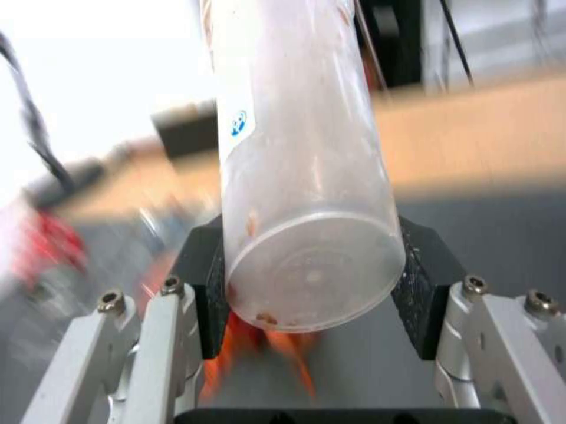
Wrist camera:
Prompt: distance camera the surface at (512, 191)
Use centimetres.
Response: 33.4 centimetres.

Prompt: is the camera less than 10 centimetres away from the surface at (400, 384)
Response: No.

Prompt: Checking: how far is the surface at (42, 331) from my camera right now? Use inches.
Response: 14.2 inches.

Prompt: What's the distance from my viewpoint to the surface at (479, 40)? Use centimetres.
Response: 212.7 centimetres.

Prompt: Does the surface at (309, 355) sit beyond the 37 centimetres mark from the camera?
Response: No.

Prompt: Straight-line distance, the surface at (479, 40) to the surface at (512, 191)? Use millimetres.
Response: 2362 millimetres.

